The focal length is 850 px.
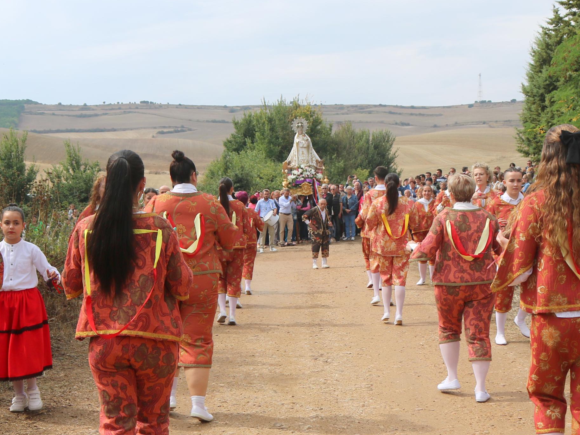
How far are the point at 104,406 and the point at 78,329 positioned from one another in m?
0.43

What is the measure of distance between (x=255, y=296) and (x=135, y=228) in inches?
466

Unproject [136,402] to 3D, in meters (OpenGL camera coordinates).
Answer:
(-0.83, -1.00, -4.52)

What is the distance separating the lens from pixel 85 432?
6.90 m

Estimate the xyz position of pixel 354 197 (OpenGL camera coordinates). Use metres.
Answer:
(2.51, 0.74, -33.05)

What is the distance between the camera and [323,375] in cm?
895

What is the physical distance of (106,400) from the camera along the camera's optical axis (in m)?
4.43

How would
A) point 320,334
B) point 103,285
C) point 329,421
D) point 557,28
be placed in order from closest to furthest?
point 103,285 < point 329,421 < point 320,334 < point 557,28

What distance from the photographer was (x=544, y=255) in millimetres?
4628

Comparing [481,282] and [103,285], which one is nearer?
[103,285]

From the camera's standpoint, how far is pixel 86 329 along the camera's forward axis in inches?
175

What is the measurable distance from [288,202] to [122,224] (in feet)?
87.5

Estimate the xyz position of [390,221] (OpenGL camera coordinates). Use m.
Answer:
(1.50, -0.07, -12.62)

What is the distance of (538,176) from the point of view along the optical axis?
4.80 meters

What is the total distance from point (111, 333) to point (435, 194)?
55.2 ft

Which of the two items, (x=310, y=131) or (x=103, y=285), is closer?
(x=103, y=285)

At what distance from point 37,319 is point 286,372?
3010 millimetres

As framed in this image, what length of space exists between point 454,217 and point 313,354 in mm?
3101

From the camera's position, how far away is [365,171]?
6151cm

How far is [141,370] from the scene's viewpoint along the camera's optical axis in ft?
14.6

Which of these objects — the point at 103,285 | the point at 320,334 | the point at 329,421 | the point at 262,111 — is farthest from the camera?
the point at 262,111

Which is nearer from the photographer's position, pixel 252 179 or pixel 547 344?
pixel 547 344

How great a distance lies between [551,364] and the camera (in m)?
4.53
